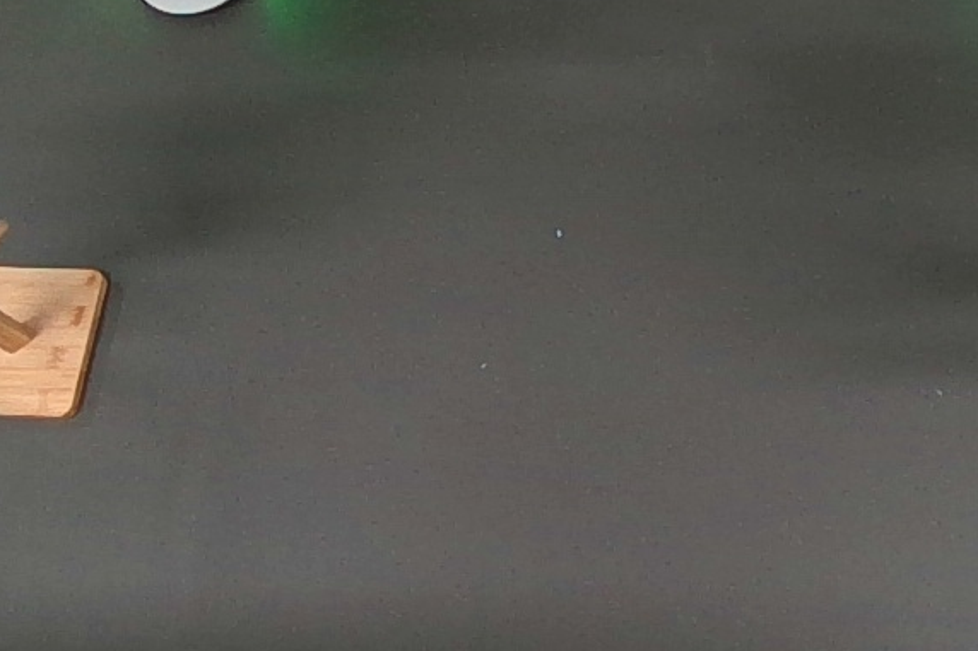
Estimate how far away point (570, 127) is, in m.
1.197
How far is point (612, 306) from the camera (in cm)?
112.5
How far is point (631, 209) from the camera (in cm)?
115.9
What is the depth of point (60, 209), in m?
1.187
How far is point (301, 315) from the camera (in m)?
1.132
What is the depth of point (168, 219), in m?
1.177
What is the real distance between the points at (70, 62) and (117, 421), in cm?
43.5
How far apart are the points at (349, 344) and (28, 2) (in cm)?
59.1
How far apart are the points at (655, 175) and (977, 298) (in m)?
0.349
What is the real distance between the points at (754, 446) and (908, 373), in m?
0.169
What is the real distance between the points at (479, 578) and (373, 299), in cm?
30.5
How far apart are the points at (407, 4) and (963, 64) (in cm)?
61.9
